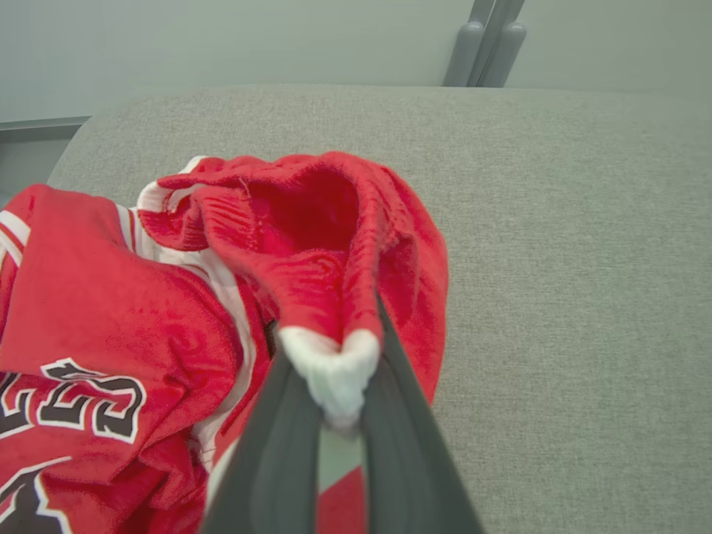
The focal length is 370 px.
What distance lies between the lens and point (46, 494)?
12.9 cm

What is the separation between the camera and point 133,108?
1.066 ft

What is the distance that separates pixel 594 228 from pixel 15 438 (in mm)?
359

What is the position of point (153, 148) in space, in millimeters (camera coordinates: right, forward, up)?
(-173, 292, 102)

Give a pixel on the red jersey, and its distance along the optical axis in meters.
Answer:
(107, 320), 0.158 meters

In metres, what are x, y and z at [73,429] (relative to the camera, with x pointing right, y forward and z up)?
(-0.122, 0.146, -0.071)

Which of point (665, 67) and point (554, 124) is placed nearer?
point (554, 124)

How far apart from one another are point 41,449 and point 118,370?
0.142 ft

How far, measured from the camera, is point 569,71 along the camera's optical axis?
2.100 feet

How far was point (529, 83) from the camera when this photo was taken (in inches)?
26.01

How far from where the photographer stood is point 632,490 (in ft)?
0.68

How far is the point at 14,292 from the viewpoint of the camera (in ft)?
0.51

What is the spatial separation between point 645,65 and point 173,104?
76.8cm

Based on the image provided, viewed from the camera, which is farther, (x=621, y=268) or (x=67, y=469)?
(x=621, y=268)

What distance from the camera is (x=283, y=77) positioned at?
2.034 ft

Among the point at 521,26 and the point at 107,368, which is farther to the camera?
the point at 521,26

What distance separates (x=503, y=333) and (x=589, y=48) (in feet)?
2.04

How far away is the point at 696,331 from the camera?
0.787 feet
